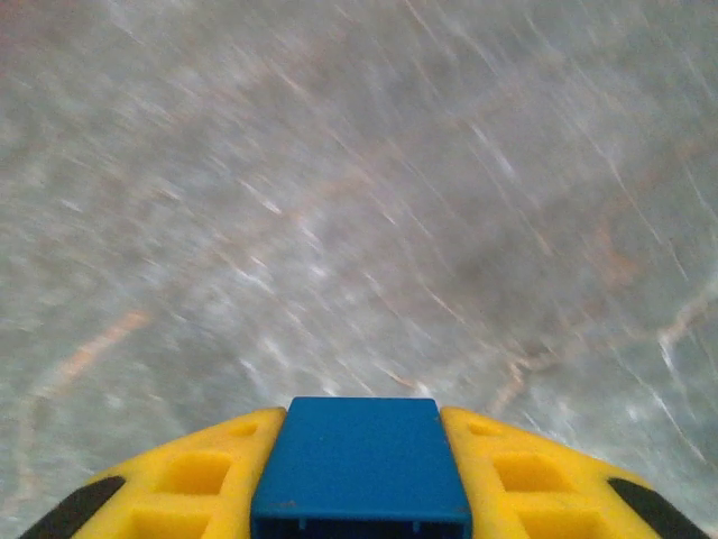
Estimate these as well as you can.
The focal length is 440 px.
Pixel column 231, row 336 is how far from the camera?
It's about 7.0 inches away.
The blue lego seen at column 359, row 460 is how far from the camera?
It's about 2.9 inches away.
Pixel column 194, row 353 is how far from the camera?
It's about 7.2 inches away.
